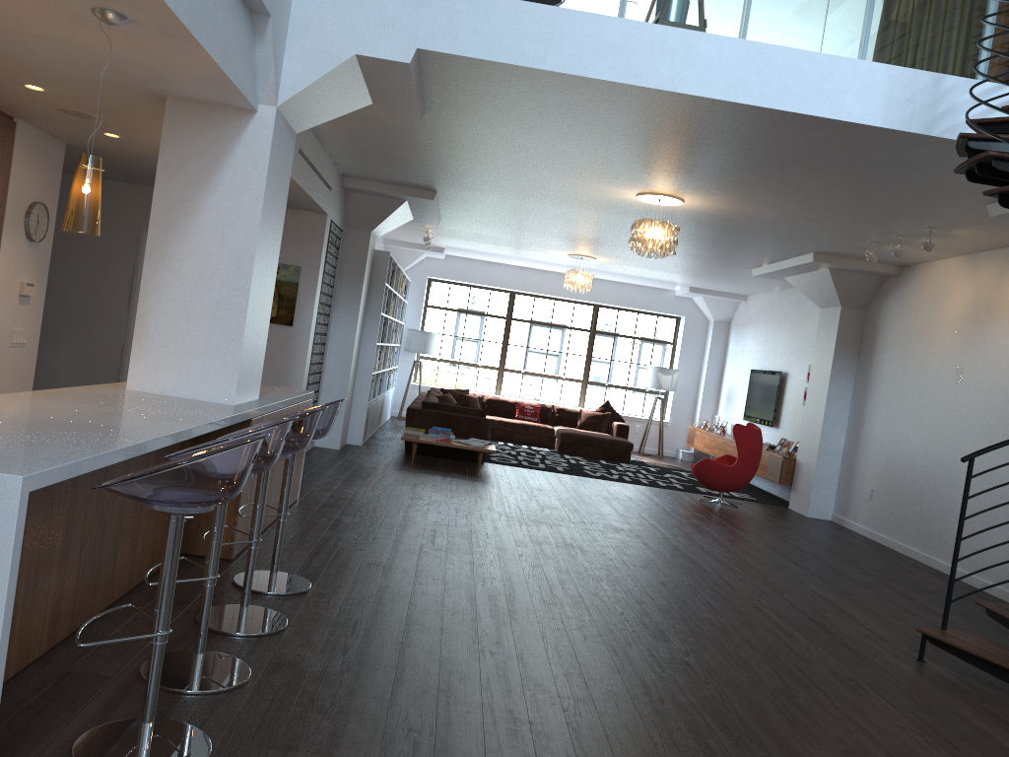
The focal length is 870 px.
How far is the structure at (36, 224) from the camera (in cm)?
658.3
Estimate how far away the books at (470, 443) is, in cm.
1031.5
